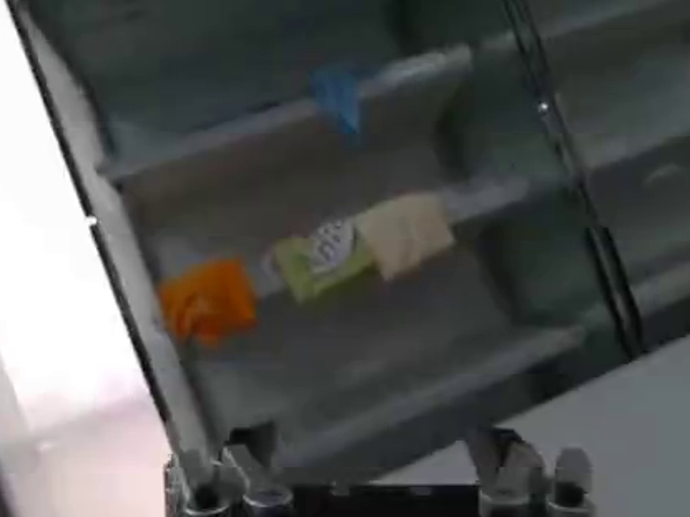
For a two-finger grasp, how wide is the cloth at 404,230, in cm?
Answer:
18.7 cm
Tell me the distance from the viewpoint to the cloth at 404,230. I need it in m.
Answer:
1.204 m
